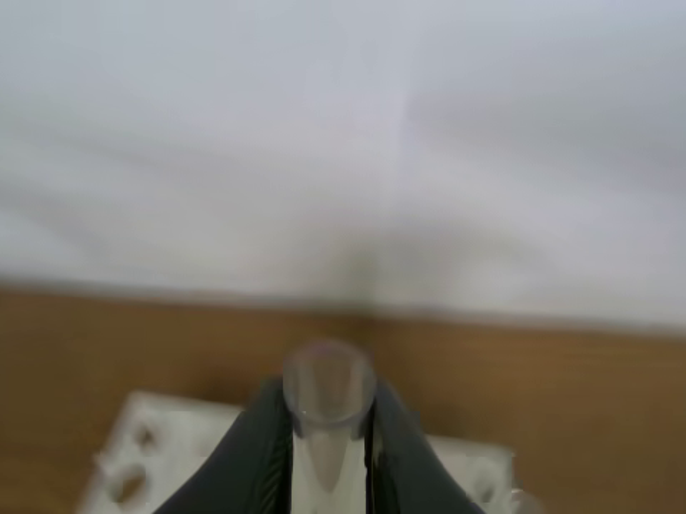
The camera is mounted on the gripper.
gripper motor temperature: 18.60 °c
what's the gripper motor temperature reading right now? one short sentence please the gripper motor temperature reads 18.60 °c.
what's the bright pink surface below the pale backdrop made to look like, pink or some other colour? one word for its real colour brown
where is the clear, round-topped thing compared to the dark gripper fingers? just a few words between the gripper fingers
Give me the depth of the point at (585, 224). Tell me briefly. About 30.4 cm.
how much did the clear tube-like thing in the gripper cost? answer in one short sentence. i can't tell its price from a photo.
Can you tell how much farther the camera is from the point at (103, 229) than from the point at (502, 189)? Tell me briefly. About 5.3 cm further away.
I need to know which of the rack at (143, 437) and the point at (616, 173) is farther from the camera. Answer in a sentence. The point at (616, 173) is farther.
